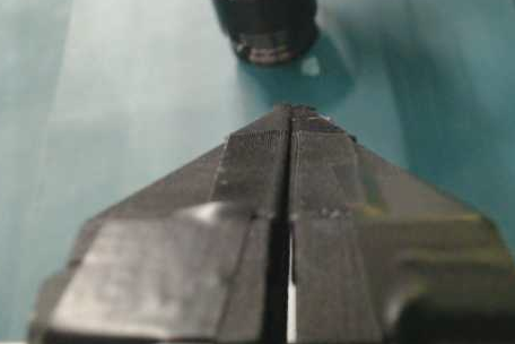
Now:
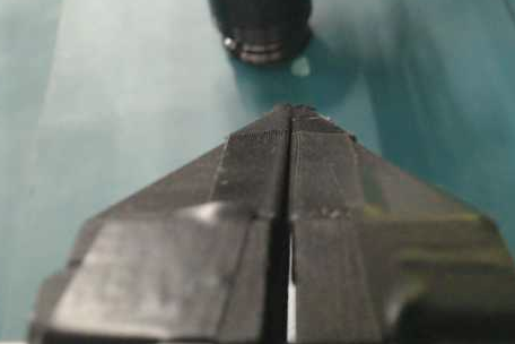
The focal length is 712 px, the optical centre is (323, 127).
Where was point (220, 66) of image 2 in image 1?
[229, 65]
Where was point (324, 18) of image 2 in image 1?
[332, 18]
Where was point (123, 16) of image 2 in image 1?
[132, 15]
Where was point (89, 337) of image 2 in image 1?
on the gripper
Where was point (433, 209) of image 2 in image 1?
on the gripper
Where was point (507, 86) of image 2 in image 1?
out of view
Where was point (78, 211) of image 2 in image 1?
[86, 209]
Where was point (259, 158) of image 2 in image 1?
on the gripper
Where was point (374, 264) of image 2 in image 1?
on the gripper
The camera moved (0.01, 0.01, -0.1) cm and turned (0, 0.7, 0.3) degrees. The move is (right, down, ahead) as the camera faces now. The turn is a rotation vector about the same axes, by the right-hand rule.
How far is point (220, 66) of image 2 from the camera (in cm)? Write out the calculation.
In image 1: (229, 65)
Lens distortion: small
Corrected for the turn = (229, 65) rotated by (0, -0.7, -0.3) degrees = (220, 65)
Shift in y = 65 - 66 = -1 px, too small to triangulate
Estimated depth ≈ 49.6 cm
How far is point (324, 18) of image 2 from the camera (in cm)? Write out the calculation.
In image 1: (332, 18)
Lens distortion: small
Corrected for the turn = (332, 18) rotated by (0, -0.7, -0.3) degrees = (323, 18)
Shift in x = 323 - 324 = -1 px, too small to triangulate
Estimated depth ≈ 51.3 cm
